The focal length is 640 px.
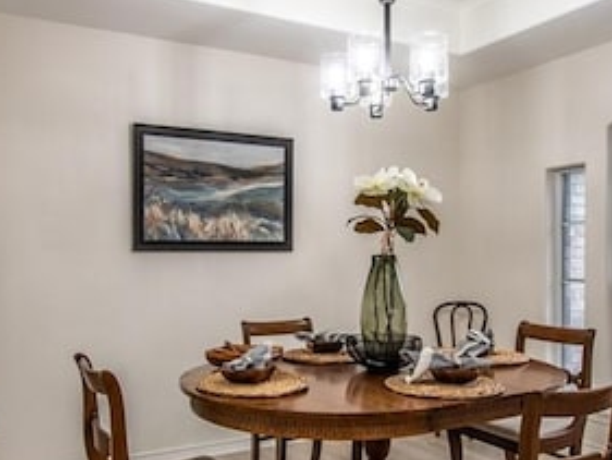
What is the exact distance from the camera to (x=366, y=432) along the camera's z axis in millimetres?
1821

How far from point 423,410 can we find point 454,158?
3300 millimetres

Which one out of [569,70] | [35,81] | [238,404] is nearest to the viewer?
[238,404]

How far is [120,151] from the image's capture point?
143 inches

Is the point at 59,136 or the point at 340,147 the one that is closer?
the point at 59,136

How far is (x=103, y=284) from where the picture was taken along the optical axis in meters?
3.57

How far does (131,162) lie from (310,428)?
230cm

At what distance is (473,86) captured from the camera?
4.82 m

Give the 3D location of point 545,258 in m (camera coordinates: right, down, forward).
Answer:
(1.56, 0.19, 4.27)

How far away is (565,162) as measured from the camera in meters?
4.13

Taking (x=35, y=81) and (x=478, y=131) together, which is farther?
(x=478, y=131)

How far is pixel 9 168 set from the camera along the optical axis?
3334 mm

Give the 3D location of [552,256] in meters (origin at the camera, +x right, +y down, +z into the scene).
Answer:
(1.62, 0.18, 4.30)

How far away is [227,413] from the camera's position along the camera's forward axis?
1912 mm

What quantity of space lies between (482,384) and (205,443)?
2225 millimetres

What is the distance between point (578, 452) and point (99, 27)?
3213 mm

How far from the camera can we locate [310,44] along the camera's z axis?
12.8ft

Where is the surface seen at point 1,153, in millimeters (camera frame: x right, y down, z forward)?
(-1591, -394, 3311)

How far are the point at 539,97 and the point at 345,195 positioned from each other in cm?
142

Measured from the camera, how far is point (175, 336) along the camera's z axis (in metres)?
3.78

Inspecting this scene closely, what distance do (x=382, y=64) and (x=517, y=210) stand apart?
2.07 metres

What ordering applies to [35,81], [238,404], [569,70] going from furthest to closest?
[569,70] > [35,81] > [238,404]
